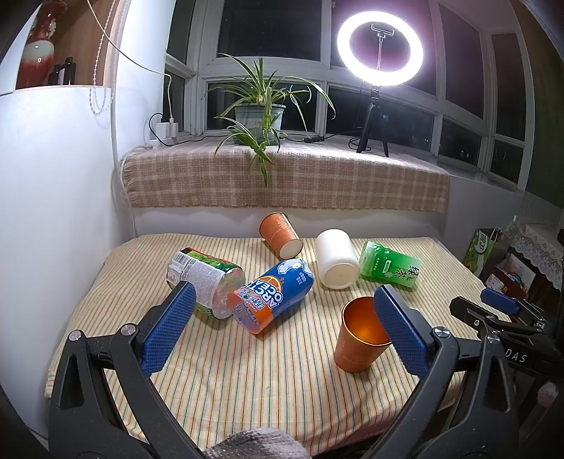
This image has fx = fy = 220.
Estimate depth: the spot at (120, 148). 16.7 in
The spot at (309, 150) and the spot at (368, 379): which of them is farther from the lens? The spot at (309, 150)
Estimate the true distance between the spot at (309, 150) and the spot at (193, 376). 19.8 in
